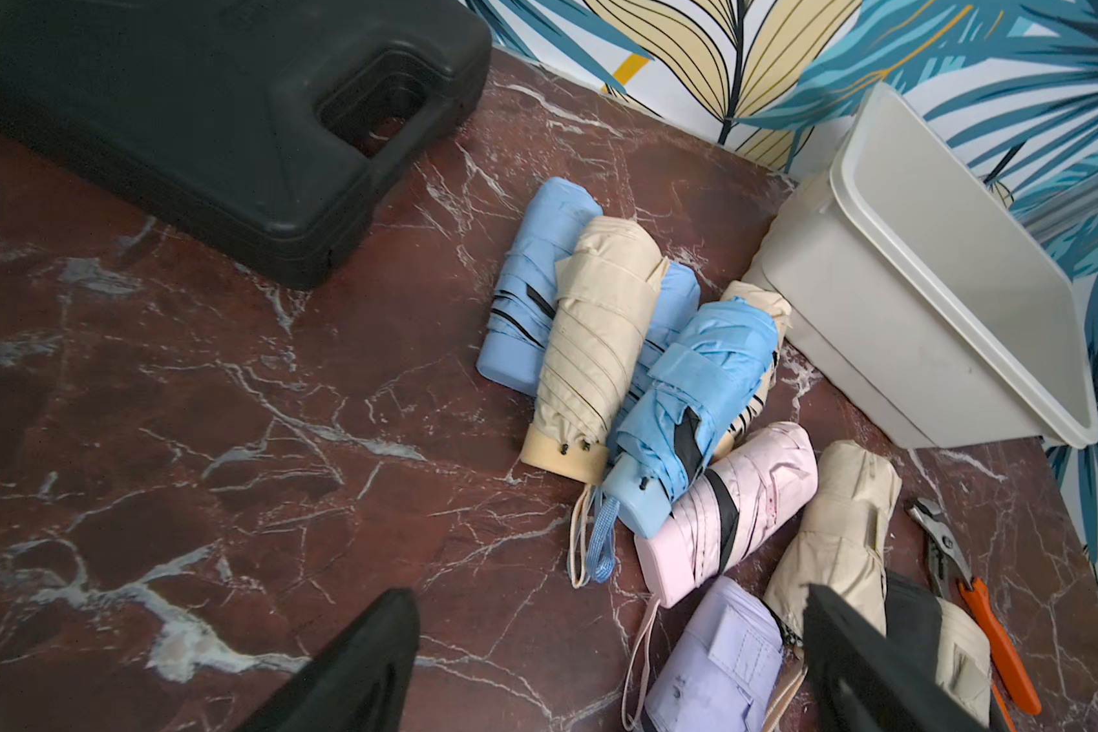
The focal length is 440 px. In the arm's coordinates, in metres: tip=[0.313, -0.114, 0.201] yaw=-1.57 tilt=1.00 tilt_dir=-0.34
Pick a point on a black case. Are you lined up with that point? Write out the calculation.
Black case: pixel (200, 90)
Going straight down, the gripper lands at: (453, 592)
Error right in the image ≈ -0.167 m
Error up in the image ≈ 0.216 m
Image right, in the arm's axes = (cos(yaw), sin(yaw)) = (cos(-1.57), sin(-1.57)) = (0.001, -1.000)
Image up, in the arm's axes = (-sin(yaw), cos(yaw)) = (1.000, 0.001)
Move = error right · image right + error up · image up = -0.167 · (0.001, -1.000) + 0.216 · (1.000, 0.001) = (0.216, 0.167) m
New position = tip + move = (0.313, -0.114) + (0.216, 0.167) = (0.529, 0.053) m
Distance to move = √(0.216² + 0.167²) = 0.273 m
Lined up (within 0.02 m)? 0.273 ≥ 0.02, so no
